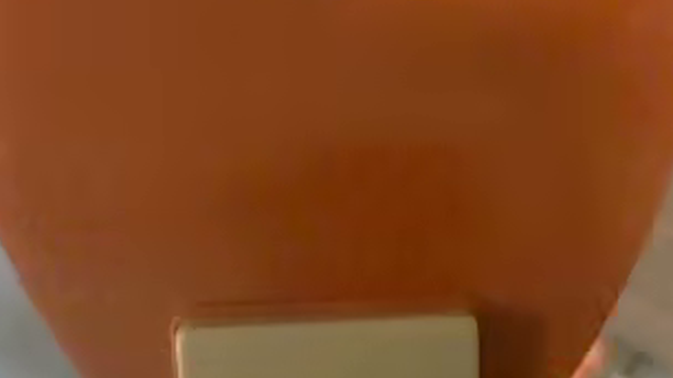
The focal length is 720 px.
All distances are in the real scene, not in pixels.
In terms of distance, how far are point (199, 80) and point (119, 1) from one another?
1.2cm

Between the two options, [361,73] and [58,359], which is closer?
[361,73]

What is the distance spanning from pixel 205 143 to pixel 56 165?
18 millimetres

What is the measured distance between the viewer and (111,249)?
8.4cm

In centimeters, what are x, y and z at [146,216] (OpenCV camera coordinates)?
(-2.2, 0.3, 8.3)

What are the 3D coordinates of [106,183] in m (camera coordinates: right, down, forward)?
(-0.027, -0.001, 0.083)

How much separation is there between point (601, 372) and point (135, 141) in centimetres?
31.2

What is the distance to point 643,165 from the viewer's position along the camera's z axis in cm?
8.4

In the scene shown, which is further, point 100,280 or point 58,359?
point 58,359

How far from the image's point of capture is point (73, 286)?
0.085 m

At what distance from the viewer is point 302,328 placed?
7.8cm

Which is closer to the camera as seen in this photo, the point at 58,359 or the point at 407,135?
the point at 407,135

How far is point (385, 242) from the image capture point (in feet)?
0.270

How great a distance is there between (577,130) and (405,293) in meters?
0.027

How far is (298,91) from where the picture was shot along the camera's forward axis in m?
0.082

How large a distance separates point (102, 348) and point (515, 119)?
0.184 feet

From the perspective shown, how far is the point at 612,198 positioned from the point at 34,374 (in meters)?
0.377

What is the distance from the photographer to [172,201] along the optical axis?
0.273 ft

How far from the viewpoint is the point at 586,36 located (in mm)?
82

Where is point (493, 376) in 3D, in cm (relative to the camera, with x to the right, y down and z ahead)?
(1.9, 2.3, 8.4)

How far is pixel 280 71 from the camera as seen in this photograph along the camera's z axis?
0.268ft
